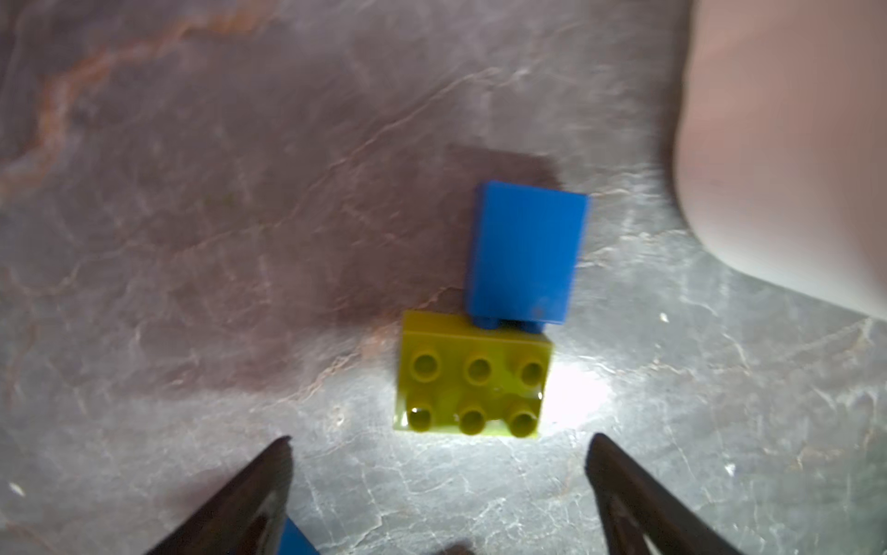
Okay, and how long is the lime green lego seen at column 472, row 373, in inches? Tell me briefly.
It's about 1.7 inches long.
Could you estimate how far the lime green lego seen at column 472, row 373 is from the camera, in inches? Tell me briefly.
3.7 inches or so.
